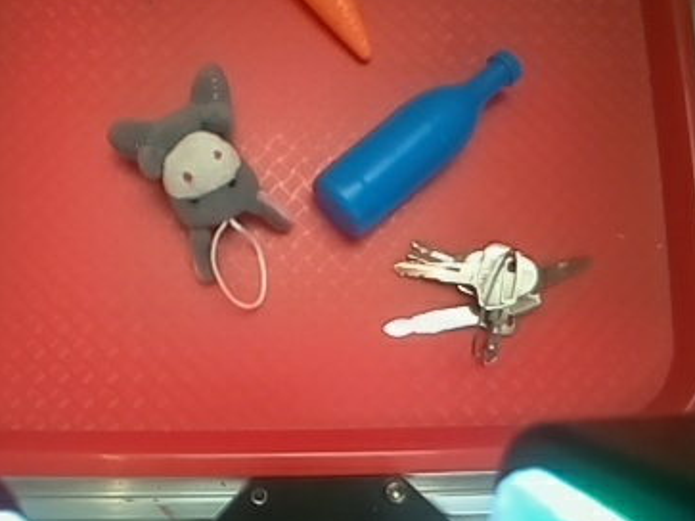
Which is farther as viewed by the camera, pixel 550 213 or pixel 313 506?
pixel 550 213

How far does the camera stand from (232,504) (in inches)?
10.41

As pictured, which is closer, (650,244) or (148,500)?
(148,500)

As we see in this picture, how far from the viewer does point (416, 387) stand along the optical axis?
0.979 ft

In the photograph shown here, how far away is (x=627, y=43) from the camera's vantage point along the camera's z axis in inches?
13.30

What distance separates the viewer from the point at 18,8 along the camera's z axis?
0.297 meters

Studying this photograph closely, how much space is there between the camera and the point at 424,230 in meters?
0.308

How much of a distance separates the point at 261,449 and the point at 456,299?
0.376 ft

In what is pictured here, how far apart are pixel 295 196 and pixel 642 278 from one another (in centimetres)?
17.3

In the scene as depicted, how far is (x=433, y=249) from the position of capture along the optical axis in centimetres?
30.6

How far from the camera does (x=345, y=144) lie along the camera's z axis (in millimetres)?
309

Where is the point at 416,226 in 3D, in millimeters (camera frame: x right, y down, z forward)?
(33, -16, 308)

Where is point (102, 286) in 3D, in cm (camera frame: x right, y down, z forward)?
(-11.4, 1.2, 28.4)

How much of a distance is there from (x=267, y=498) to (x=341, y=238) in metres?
0.123

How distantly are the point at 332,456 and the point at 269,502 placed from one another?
0.111ft

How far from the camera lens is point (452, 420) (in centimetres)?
29.9

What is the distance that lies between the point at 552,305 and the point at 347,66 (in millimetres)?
152

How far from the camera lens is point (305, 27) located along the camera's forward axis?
315 millimetres

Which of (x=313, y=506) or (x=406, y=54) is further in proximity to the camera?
(x=406, y=54)

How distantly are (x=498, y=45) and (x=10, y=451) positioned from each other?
30.3cm

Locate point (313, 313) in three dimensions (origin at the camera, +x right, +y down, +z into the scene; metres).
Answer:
(-0.016, 0.024, 0.296)
